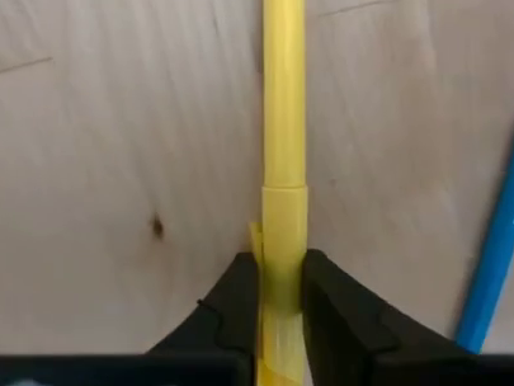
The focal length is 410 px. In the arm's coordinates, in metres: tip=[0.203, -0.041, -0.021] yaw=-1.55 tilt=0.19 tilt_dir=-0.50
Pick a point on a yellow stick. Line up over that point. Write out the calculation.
Yellow stick: at (279, 243)
Spot straight below the gripper: (278, 266)
Error right in the picture ≈ -0.003 m
Error up in the picture ≈ 0.010 m
Picture right, in the arm's axes = (cos(yaw), sin(yaw)) = (cos(-1.55), sin(-1.55)) = (0.021, -1.000)
Picture up, in the arm's axes = (-sin(yaw), cos(yaw)) = (1.000, 0.021)
Move = error right × picture right + error up × picture up = -0.003 × (0.021, -1.000) + 0.010 × (1.000, 0.021) = (0.010, 0.003) m
New position = tip + move = (0.203, -0.041) + (0.010, 0.003) = (0.213, -0.038) m
Distance to move = √(0.010² + 0.003²) = 0.010 m
Lined up before moving (within 0.02 m)? 0.010 < 0.02, so yes
